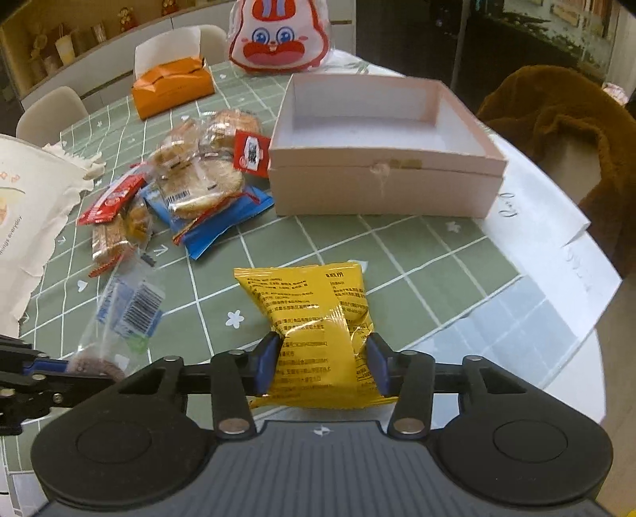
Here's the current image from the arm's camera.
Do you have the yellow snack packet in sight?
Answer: yes
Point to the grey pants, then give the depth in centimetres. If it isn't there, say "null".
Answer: null
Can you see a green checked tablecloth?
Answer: yes
